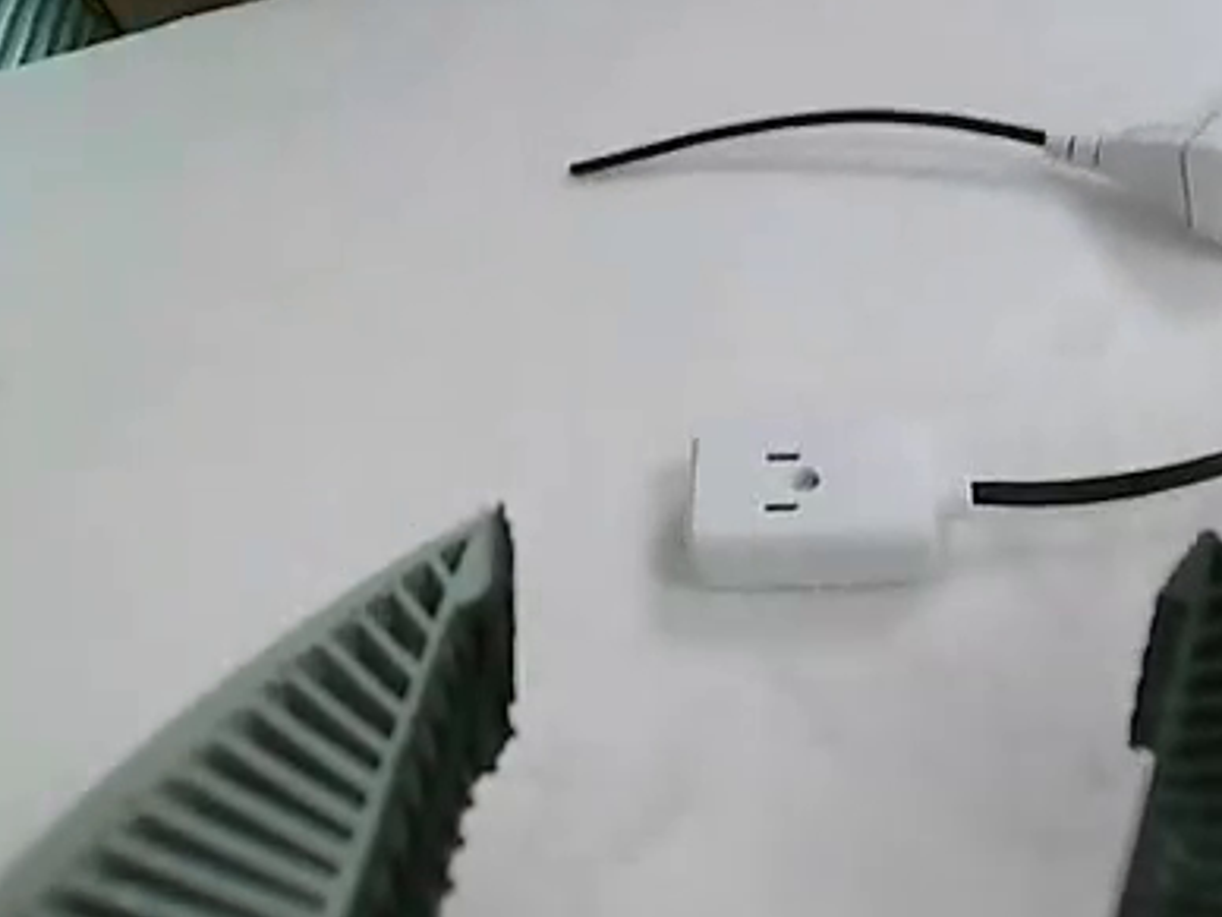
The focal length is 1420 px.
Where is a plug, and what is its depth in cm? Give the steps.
Location: (798, 505)
Edge pixels: (691, 504), (965, 504)
Span in pixels = 965 - 691 = 274 px
True span ≈ 5.5 cm
Distance from the camera = focal length * true span / span in pixels = 1420 * 5.5 / 274 = 28.5 cm
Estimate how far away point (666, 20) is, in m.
0.427
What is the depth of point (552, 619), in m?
0.304
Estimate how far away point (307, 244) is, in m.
0.405
